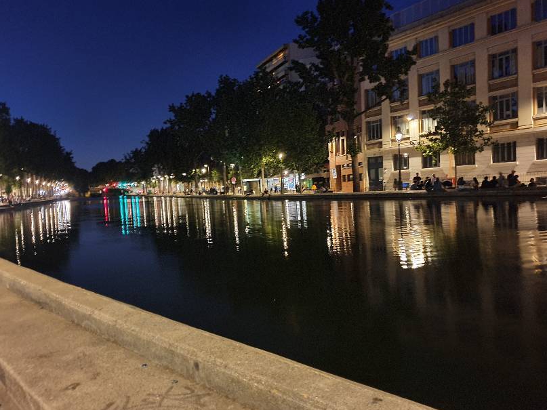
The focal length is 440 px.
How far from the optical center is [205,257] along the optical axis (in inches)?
393

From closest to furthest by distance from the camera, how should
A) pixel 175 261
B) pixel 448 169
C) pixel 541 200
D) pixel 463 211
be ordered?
pixel 175 261 → pixel 463 211 → pixel 541 200 → pixel 448 169

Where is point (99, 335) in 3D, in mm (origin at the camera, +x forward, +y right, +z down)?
(4026, -1587, 1191)

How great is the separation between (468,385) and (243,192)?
68879mm

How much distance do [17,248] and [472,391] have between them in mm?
13852

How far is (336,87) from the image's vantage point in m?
38.8

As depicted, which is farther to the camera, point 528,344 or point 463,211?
point 463,211

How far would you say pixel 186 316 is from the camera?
17.8 ft

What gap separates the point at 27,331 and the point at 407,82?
151 feet

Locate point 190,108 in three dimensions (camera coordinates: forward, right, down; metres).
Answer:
(69.59, -12.94, -15.16)

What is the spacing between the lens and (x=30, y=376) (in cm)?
316

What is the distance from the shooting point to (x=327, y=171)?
7033 cm

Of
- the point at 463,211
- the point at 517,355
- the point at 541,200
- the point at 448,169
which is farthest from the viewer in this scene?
the point at 448,169

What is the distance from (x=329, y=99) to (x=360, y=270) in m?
33.5

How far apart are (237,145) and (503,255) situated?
53129 millimetres

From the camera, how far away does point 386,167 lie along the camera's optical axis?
1863 inches

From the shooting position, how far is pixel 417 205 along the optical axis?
25677 millimetres

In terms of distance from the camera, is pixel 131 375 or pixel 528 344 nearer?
pixel 131 375

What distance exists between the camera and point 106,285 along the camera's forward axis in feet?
24.5

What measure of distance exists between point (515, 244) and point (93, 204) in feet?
217

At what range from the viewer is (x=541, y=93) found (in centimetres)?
3512

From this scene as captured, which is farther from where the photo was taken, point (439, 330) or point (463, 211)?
point (463, 211)

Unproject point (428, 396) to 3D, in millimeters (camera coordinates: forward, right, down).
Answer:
(3305, 1160, 1429)
